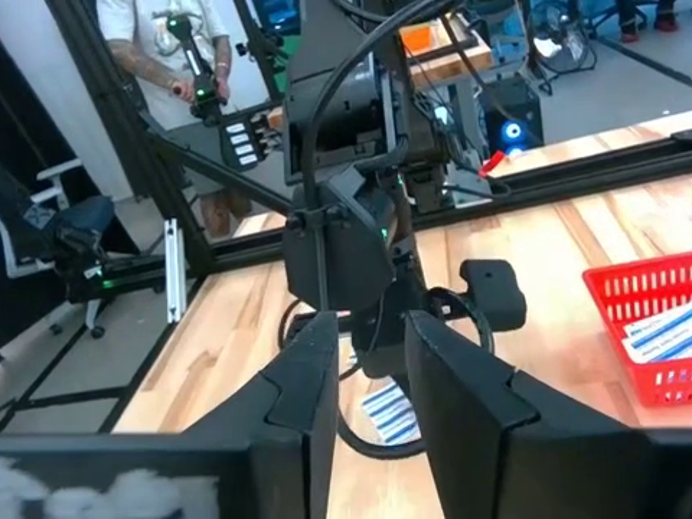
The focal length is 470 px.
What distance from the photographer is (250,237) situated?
0.78 meters

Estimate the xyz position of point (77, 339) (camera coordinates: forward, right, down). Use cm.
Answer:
(258.5, -150.6, 44.8)

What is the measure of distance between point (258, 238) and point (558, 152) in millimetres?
492

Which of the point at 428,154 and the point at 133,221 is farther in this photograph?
the point at 133,221

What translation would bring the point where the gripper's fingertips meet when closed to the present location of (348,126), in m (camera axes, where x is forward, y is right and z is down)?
(0.187, -0.007, -0.102)

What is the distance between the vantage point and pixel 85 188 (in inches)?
114.99

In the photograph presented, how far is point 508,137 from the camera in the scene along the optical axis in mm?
2265

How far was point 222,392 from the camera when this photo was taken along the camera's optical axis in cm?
50.3

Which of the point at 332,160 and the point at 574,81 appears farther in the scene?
the point at 574,81

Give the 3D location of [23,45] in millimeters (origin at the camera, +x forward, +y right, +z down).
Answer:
(2946, -2083, -1383)

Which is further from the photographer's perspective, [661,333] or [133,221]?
[133,221]

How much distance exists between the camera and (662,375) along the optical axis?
0.32 metres

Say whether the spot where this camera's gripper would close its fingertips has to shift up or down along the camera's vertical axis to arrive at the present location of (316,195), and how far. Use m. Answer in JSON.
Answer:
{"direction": "up", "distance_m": 0.053}

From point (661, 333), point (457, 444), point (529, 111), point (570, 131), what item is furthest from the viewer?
point (570, 131)

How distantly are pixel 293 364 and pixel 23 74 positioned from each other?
149.42 inches

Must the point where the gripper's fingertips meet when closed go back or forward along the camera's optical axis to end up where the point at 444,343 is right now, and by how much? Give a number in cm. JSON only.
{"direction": "back", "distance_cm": 2.2}

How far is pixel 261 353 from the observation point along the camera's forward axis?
0.54 m

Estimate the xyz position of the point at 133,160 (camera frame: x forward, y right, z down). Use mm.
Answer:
(652, -300, -139)

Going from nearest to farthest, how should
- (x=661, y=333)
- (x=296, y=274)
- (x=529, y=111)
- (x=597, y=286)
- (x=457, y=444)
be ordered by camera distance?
(x=457, y=444)
(x=296, y=274)
(x=661, y=333)
(x=597, y=286)
(x=529, y=111)

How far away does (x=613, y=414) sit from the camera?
34.8 centimetres

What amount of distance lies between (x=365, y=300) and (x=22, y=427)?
2419 millimetres

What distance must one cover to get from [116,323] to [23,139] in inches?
56.49

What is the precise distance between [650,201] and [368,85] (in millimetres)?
438

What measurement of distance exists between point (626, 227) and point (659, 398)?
0.25 m

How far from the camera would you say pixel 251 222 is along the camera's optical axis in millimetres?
878

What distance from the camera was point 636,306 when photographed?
0.40 m

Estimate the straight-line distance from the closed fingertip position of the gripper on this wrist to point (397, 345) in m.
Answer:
0.20
